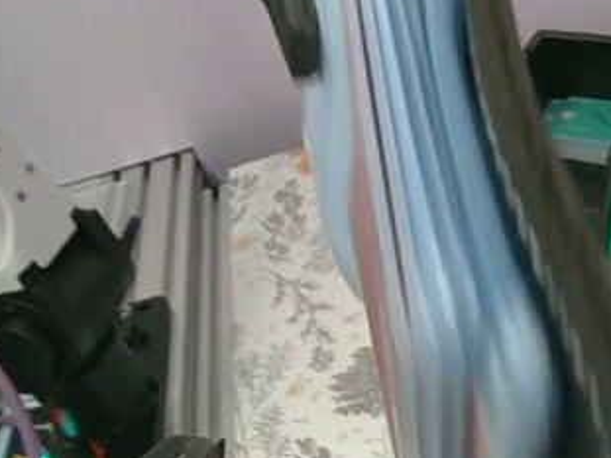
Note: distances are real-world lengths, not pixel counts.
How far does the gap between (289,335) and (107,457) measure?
139 millimetres

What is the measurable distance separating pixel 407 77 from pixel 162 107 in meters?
0.74

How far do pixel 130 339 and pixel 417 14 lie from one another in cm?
56.6

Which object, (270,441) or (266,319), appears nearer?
(270,441)

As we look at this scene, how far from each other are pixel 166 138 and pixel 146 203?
0.07 meters

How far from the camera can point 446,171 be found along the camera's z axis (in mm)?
69

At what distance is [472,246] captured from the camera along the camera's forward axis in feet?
0.22

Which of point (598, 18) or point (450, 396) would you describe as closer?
point (450, 396)

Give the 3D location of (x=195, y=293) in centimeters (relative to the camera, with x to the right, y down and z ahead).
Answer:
(-8.1, 4.8, 66.3)

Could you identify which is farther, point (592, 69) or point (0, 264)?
point (592, 69)

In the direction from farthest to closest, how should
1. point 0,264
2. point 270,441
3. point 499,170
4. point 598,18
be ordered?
1. point 598,18
2. point 270,441
3. point 0,264
4. point 499,170

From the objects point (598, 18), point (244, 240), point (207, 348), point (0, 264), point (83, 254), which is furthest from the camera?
point (598, 18)

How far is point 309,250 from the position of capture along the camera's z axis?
661 mm

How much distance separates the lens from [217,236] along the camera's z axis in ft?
2.35

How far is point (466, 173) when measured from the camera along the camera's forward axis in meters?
0.07

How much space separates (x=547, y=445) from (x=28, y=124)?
78.7 centimetres

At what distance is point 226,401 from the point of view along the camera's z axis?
22.35 inches

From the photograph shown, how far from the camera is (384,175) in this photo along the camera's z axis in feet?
0.23

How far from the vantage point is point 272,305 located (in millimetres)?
625

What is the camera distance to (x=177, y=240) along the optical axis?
0.72 metres

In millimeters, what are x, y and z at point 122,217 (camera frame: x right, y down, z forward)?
(-158, -12, 772)

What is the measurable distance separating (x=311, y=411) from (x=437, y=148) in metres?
0.48

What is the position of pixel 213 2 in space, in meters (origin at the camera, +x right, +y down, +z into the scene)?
(-0.078, -0.196, 0.735)
